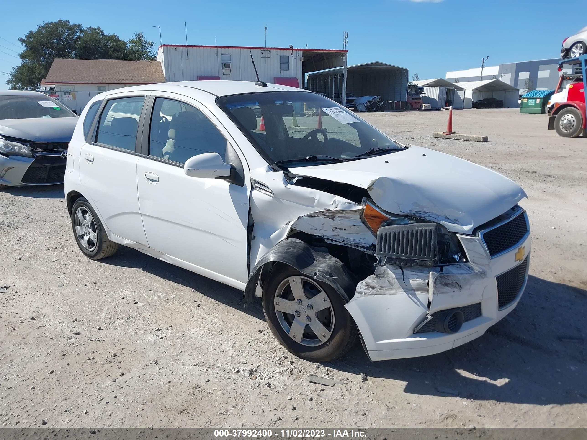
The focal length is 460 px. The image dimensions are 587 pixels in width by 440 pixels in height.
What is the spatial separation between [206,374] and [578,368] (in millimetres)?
2486

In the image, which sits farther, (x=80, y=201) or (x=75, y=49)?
(x=75, y=49)

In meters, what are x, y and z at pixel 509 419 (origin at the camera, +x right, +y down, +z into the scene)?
(1.23, 1.13, 2.60)

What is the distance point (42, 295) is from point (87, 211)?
106cm

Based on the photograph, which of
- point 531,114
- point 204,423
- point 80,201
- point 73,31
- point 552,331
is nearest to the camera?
point 204,423

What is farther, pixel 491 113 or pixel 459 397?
pixel 491 113

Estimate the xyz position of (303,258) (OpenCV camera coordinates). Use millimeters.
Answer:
(63, 251, 2959)

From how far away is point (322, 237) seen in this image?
301cm

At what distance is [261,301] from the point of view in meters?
4.22

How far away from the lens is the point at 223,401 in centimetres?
283

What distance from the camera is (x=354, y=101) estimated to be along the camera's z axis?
1834 inches

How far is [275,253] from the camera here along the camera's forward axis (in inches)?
120

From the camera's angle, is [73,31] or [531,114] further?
[73,31]

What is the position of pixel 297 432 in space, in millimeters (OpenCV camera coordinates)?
(20, 1194, 2566)

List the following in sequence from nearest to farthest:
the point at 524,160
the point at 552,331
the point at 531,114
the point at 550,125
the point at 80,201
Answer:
1. the point at 552,331
2. the point at 80,201
3. the point at 524,160
4. the point at 550,125
5. the point at 531,114

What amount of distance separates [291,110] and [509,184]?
1896mm

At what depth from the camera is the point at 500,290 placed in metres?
2.90

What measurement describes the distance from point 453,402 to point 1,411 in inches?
108

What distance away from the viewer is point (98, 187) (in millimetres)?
4598

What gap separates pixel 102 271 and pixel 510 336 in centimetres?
396

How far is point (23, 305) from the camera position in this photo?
416 centimetres

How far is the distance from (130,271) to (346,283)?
291 cm

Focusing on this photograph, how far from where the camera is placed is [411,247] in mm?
2623
